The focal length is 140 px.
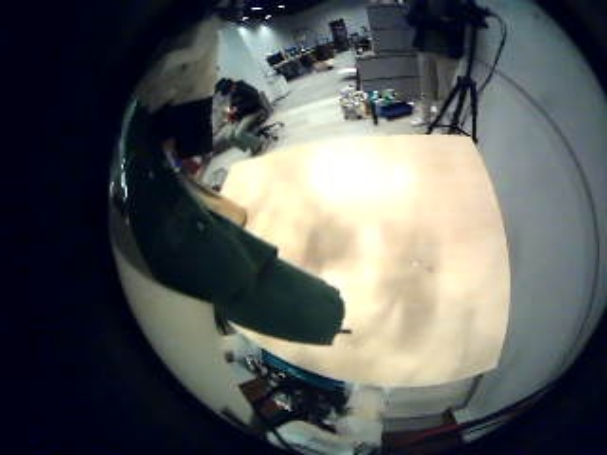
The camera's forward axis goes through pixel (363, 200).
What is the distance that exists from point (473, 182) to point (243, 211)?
772 mm

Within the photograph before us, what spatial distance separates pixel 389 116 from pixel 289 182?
170.1 cm

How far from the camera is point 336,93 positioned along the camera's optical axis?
236.8cm

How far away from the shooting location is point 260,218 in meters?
0.44

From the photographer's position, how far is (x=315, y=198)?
0.43 metres

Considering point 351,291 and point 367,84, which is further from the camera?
point 367,84

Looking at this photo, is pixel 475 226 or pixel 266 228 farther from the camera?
pixel 266 228

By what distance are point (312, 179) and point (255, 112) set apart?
231.5 cm

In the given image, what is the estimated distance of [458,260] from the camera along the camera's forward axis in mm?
283

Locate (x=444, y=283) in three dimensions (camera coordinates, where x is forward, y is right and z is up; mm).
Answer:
(267, 180, -187)

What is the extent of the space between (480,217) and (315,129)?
84.10 inches

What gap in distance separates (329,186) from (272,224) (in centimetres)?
23.2

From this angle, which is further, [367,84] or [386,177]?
[367,84]

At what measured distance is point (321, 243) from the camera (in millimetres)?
366

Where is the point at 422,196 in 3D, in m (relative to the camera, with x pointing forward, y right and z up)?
(0.378, 0.157, 0.012)

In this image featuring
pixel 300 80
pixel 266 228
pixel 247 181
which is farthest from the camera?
pixel 300 80

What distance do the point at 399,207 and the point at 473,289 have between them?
0.28m

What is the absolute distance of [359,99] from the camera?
1.69m

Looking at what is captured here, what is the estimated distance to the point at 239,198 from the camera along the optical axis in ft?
1.69

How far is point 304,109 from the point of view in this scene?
231.7 centimetres

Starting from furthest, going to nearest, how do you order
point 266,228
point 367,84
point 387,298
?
point 367,84
point 266,228
point 387,298

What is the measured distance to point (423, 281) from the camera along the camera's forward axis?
0.28 m

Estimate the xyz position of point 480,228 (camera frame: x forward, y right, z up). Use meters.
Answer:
(0.305, 0.303, -0.073)
